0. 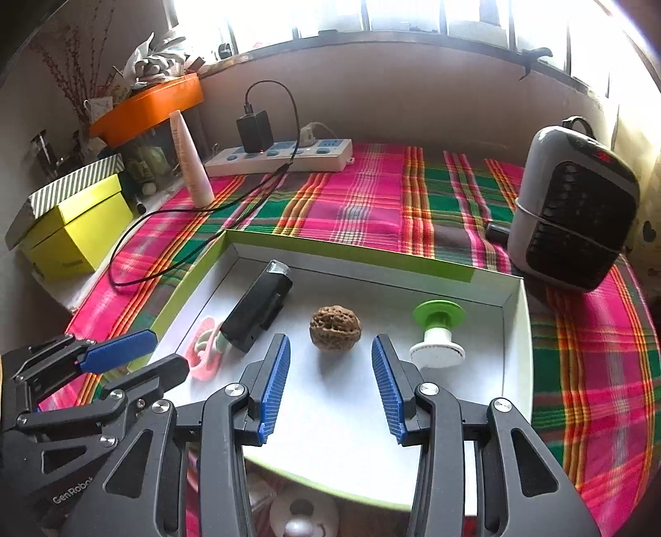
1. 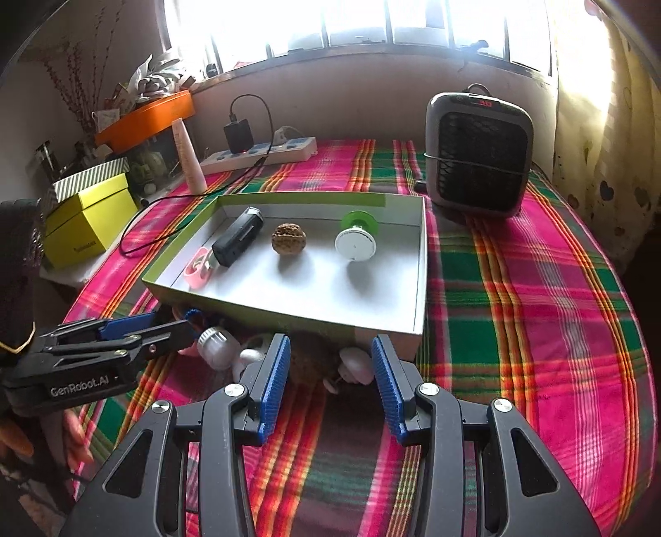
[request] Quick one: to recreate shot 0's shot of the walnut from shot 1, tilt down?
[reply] No.
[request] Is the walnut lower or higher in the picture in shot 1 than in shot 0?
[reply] Higher.
